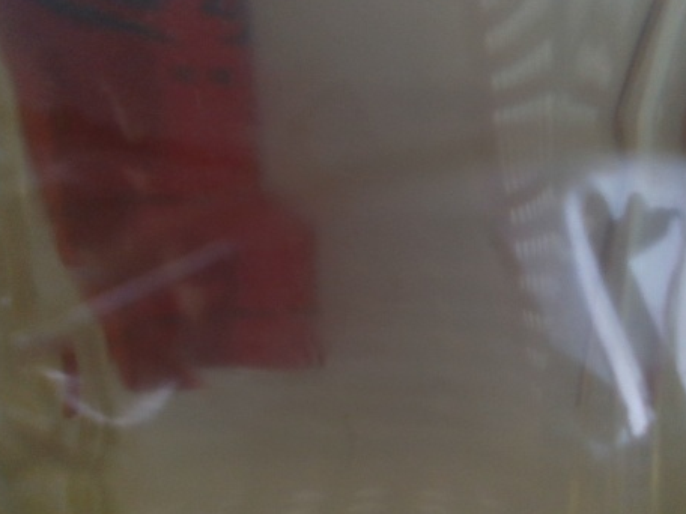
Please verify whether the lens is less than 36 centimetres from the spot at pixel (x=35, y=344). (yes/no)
Yes
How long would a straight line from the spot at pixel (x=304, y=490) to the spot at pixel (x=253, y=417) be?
Looks like 2.9 centimetres.
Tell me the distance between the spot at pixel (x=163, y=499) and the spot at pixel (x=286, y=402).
I get 10.3 centimetres.
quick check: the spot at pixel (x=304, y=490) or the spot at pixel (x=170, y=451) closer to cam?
The spot at pixel (x=170, y=451), it seems.
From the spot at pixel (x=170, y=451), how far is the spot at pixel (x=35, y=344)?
My estimate is 12.5 centimetres.
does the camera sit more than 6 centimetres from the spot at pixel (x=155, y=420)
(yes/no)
Yes
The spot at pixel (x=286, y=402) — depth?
The depth is 20.2 centimetres.
